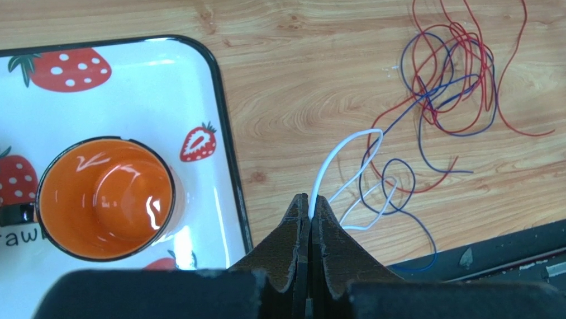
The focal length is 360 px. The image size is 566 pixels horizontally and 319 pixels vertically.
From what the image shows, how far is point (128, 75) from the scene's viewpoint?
0.358 m

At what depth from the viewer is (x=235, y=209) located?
1.148ft

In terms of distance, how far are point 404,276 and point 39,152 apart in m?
0.373

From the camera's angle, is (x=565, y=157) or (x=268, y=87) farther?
(x=565, y=157)

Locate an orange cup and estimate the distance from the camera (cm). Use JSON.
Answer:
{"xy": [105, 197], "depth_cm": 33.0}

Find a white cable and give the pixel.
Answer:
(325, 164)

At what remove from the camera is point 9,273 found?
1.065 ft

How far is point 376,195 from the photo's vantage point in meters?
0.381

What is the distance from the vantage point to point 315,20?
0.397m

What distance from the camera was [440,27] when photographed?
1.371ft

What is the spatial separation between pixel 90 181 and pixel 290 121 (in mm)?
188

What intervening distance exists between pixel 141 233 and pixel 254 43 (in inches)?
8.50

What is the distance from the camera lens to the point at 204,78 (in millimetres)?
362

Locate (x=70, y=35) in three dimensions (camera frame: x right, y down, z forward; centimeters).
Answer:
(-20.1, -11.8, 36.0)

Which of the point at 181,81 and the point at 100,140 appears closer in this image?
the point at 100,140

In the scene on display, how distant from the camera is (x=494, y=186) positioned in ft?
1.317

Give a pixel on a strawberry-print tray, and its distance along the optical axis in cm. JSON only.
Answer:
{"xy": [217, 97], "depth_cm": 36.0}

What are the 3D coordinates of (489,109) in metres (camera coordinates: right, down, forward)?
(0.247, -0.060, 0.413)

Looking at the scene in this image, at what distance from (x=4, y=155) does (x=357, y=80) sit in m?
0.341

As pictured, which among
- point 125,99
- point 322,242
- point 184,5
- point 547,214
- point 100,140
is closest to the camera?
point 322,242

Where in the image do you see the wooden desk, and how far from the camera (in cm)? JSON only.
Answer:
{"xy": [303, 46], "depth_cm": 39.1}
